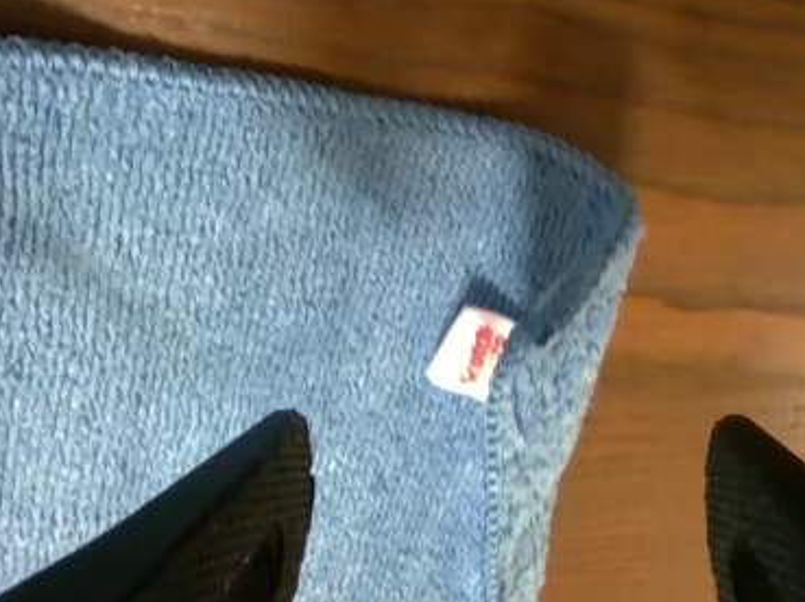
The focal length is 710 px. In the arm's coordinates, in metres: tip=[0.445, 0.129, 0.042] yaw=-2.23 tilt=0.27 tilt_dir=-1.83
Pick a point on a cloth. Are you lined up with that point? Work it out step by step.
Cloth: pixel (142, 212)
Going straight down, the gripper lands at: (441, 305)
Offset right in the picture ≈ -0.051 m
Offset up in the picture ≈ 0.024 m
Picture right, in the arm's axes = (cos(yaw), sin(yaw)) = (cos(-2.23), sin(-2.23)) = (-0.612, -0.790)
Picture up, in the arm's axes = (-sin(yaw), cos(yaw)) = (0.790, -0.612)
Move = offset right * picture right + offset up * picture up = -0.051 * (-0.612, -0.790) + 0.024 * (0.790, -0.612) = (0.050, 0.026) m
Target = tip + move = (0.445, 0.129) + (0.050, 0.026) = (0.495, 0.155) m
Length of the move = sqrt(0.050^2 + 0.026^2) = 0.056 m
Lined up (within 0.02 m)? 0.056 >= 0.02, so no
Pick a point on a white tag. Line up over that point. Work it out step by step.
White tag: pixel (472, 350)
Going straight down, the gripper lands at: (441, 305)
Offset right in the picture ≈ 0.007 m
Offset up in the picture ≈ -0.010 m
Picture right, in the arm's axes = (cos(yaw), sin(yaw)) = (cos(-2.23), sin(-2.23)) = (-0.612, -0.790)
Picture up, in the arm's axes = (-sin(yaw), cos(yaw)) = (0.790, -0.612)
Move = offset right * picture right + offset up * picture up = 0.007 * (-0.612, -0.790) + (-0.010) * (0.790, -0.612) = (-0.012, 0.001) m
Target = tip + move = (0.445, 0.129) + (-0.012, 0.001) = (0.433, 0.130) m
Length of the move = sqrt((-0.012)^2 + 0.001^2) = 0.012 m
Lined up to begin with (within 0.02 m)? 0.012 < 0.02, so yes
